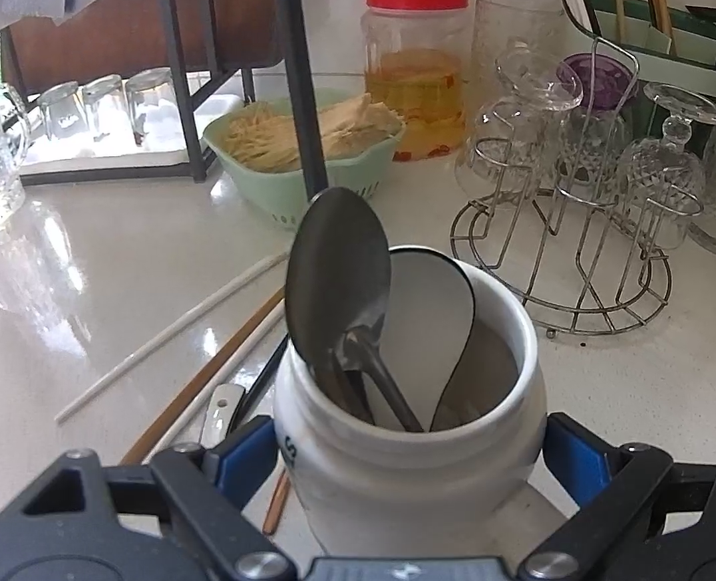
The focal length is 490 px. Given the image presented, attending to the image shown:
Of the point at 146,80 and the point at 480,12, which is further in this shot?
the point at 146,80

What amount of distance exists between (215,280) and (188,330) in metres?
0.048

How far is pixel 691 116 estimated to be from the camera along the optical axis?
0.257 meters

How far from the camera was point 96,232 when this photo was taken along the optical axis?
399mm

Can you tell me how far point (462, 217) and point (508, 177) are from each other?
63mm

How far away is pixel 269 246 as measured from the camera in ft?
1.208

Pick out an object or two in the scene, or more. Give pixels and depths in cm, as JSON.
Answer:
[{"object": "white jar", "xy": [408, 466], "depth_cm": 9.7}]

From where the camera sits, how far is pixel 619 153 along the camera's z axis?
0.316m

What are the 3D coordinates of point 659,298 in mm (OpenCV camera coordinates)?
(211, 4, 301)

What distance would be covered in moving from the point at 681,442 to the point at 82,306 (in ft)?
1.351

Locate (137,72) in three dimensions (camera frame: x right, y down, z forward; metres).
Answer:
(-0.247, -0.238, 0.467)

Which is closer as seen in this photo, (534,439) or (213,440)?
(534,439)

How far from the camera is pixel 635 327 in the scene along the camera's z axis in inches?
11.21

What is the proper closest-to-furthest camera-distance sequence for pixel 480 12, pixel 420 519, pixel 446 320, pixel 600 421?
pixel 420 519, pixel 446 320, pixel 600 421, pixel 480 12

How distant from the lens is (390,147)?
1.184ft

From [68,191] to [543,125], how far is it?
0.469 m

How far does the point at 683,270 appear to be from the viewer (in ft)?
1.081

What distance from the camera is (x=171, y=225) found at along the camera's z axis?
39.6cm
